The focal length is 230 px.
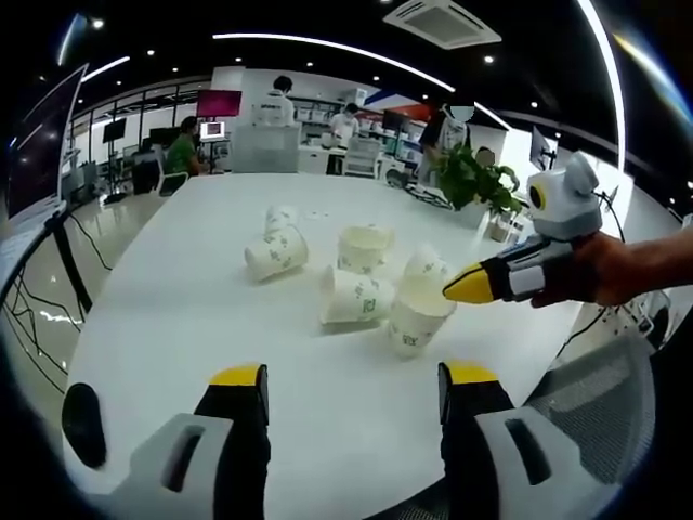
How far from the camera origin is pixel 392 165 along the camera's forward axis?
2880 mm

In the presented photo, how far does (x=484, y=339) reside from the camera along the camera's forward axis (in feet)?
0.998

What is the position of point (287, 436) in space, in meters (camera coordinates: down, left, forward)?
(0.161, 0.060, 0.159)

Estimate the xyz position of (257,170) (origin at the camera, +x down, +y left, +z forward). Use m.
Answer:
(-0.593, 0.627, 1.336)

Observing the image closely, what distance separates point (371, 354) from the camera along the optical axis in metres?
0.263

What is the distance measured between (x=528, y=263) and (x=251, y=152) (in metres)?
1.561

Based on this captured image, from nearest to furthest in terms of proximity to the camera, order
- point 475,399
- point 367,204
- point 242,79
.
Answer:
point 475,399 < point 367,204 < point 242,79

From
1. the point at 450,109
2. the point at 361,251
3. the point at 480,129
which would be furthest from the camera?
the point at 480,129

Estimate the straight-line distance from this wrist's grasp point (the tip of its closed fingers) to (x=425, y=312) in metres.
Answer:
0.127

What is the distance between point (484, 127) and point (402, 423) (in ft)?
20.551

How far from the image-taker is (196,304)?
0.269 metres

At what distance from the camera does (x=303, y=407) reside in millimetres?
189

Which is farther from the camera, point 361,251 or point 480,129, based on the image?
point 480,129

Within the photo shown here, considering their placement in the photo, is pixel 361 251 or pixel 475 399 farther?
pixel 361 251

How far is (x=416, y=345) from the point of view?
248 mm

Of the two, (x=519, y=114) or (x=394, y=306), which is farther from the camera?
(x=519, y=114)

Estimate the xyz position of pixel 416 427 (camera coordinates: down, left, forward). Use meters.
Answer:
(0.170, -0.065, 0.183)

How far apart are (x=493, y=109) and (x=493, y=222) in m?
4.968

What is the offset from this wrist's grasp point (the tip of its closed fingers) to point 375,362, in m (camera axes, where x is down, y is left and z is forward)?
(0.071, -0.030, 0.130)

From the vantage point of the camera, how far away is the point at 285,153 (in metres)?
1.393

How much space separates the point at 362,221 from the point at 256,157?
110.3cm

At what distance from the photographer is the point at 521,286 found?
0.563ft

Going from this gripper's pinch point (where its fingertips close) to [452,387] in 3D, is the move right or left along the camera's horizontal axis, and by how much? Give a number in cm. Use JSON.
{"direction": "right", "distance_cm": 4.4}

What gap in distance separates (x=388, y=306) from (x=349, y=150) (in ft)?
8.950

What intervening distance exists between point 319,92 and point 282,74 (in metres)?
0.784

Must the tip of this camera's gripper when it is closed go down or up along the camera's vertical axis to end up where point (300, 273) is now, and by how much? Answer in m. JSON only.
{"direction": "up", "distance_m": 0.029}

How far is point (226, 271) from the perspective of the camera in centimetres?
34.7
